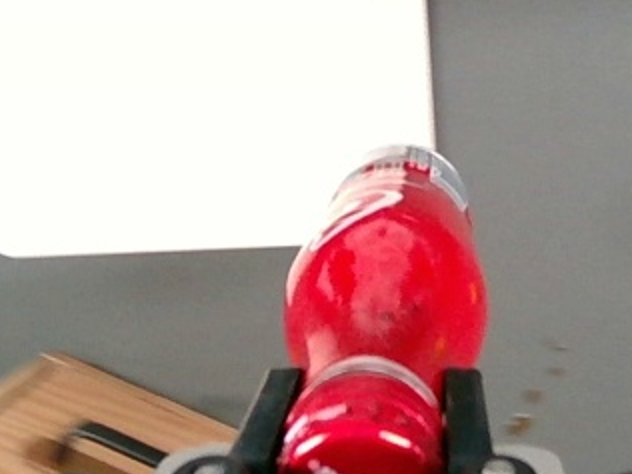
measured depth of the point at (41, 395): 24.3 inches
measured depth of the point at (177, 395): 26.6 inches
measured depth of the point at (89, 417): 24.1 inches
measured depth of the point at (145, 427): 24.7 inches
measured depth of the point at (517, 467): 4.3 inches
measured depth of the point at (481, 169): 23.1 inches
